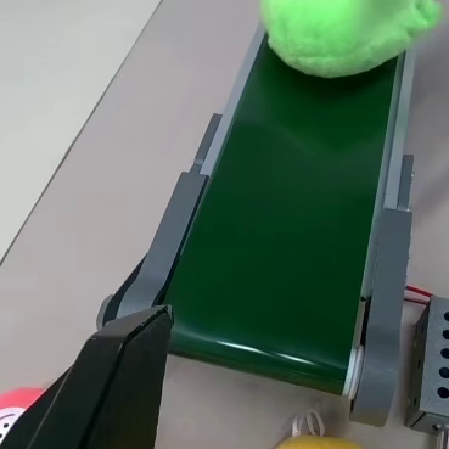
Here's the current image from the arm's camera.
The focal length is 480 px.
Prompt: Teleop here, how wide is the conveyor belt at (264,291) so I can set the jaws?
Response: roughly 7.7 cm

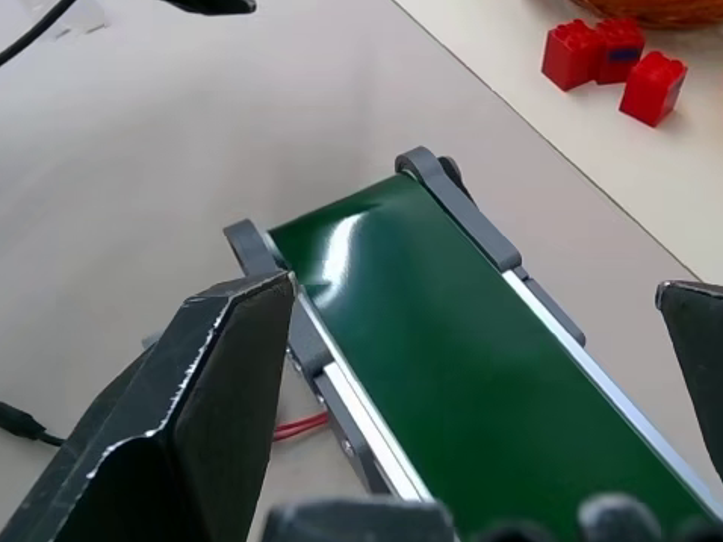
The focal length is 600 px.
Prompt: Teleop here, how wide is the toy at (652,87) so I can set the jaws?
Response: roughly 3.8 cm

